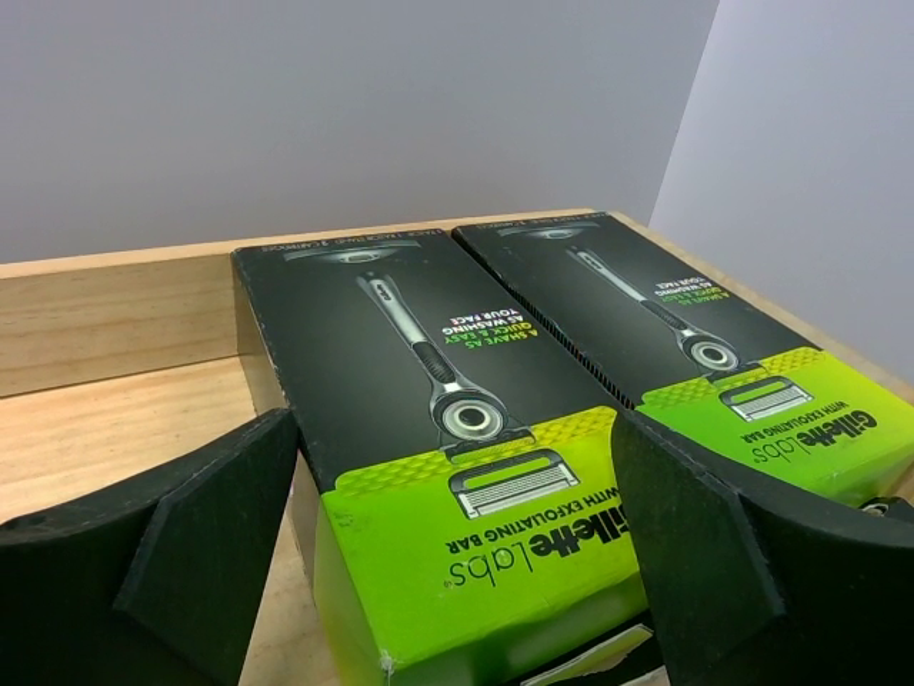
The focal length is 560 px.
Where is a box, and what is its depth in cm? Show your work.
Location: (683, 350)
Endpoints: (484, 225), (891, 483)
Size in pixels = √((891 - 484)² + (483 - 225)²) = 482 px
Real size ≈ 19.0 cm
Distance from the camera = focal length × real size / size in pixels = 560 × 19.0 / 482 = 22.1 cm
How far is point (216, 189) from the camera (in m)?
0.278
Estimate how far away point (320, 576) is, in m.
0.153
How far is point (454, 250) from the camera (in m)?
0.257
